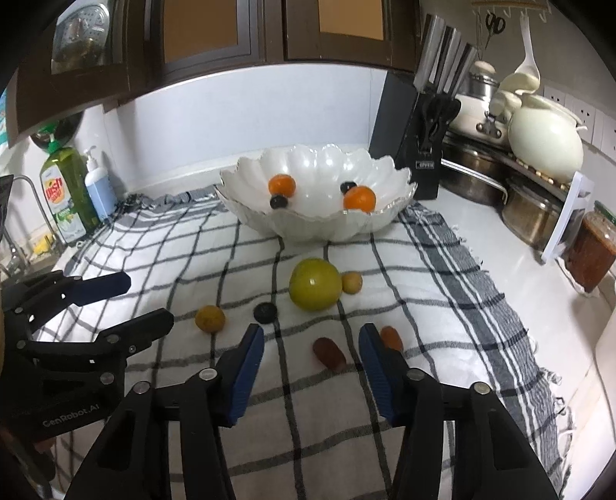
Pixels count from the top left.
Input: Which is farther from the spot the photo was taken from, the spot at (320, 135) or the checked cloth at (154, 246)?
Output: I think the spot at (320, 135).
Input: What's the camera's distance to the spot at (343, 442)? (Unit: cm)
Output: Around 12.8 cm.
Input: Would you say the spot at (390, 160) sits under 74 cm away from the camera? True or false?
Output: True.
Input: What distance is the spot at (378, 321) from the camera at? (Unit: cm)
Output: Roughly 20.5 cm.
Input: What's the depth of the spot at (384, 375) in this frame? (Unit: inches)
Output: Depth: 3.0 in.
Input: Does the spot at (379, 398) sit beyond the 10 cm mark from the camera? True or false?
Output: False.
